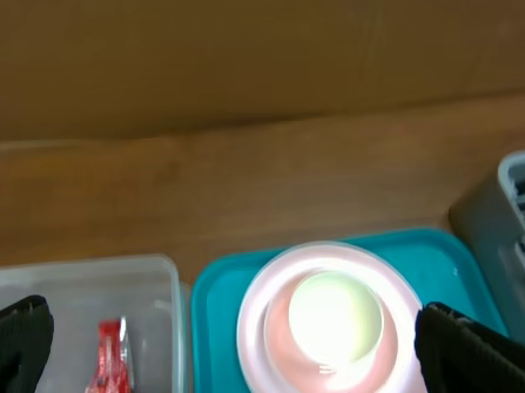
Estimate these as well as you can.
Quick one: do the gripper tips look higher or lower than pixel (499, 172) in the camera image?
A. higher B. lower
B.
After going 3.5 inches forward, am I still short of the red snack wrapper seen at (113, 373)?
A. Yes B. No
A.
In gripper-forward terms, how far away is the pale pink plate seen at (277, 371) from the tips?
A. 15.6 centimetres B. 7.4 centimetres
A.
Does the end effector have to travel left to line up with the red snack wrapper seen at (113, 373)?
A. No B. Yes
B.
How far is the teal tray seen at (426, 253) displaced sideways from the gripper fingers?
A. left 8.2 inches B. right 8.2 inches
B.
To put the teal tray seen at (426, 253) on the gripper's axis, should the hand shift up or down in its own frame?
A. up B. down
B.
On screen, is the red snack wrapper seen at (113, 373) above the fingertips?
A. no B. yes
A.
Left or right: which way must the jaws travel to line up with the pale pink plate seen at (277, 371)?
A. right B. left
A.
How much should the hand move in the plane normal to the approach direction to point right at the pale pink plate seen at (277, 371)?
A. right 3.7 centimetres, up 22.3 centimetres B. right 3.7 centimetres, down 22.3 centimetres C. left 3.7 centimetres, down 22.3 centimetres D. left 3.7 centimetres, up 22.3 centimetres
B.
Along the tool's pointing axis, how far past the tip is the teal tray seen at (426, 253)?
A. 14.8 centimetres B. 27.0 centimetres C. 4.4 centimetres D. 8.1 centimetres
B.
